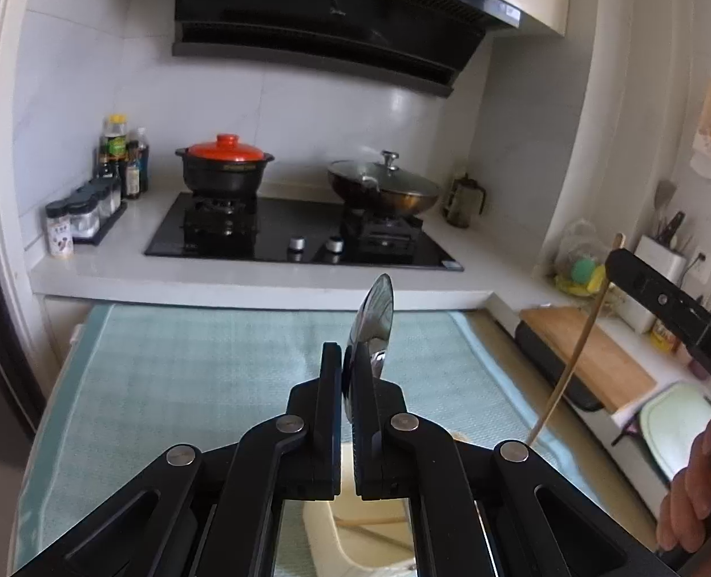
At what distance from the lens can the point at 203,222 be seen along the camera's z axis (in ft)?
2.53

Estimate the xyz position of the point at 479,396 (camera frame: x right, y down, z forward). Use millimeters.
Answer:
(218, 193, 576)

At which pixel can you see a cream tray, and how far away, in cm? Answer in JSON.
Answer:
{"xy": [339, 564], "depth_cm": 22.5}

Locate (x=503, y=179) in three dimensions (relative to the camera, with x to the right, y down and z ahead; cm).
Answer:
(49.5, -35.5, 106.1)

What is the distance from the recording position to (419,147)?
1.18 metres

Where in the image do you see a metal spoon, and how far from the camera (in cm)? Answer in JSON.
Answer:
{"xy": [374, 316], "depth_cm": 12.5}

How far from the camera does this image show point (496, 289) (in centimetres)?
82.4

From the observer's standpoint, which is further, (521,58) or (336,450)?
(521,58)

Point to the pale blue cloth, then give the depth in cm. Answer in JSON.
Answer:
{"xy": [208, 365], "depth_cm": 51.3}

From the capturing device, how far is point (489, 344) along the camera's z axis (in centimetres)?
72.2

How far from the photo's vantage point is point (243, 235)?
2.621ft

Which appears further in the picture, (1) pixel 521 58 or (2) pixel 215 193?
(1) pixel 521 58

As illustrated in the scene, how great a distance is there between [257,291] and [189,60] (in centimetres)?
78.2

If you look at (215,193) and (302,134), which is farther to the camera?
(302,134)

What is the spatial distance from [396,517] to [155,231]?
759mm

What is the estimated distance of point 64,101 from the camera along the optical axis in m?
0.50

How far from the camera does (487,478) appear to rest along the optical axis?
72 millimetres

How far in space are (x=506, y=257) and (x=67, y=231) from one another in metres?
1.18

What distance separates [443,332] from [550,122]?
69.7 centimetres

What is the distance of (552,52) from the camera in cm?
76.5
